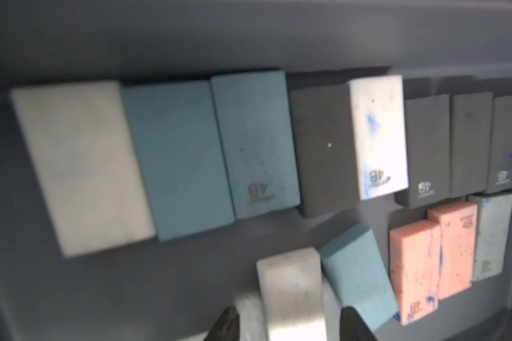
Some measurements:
Scanning the photo from its right edge to its left, does the centre come after or before the blue eraser? Return JSON. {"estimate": "after"}
A person stands in front of the camera, facing it. Which of their hands, left or right, is nearer to the blue eraser? Return JSON. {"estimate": "left"}
If the photo were mistakenly rotated 180 degrees and then flipped top-to-bottom, which side of centre would the box seen at [85, 315] be on, right or left? Return JSON. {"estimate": "right"}
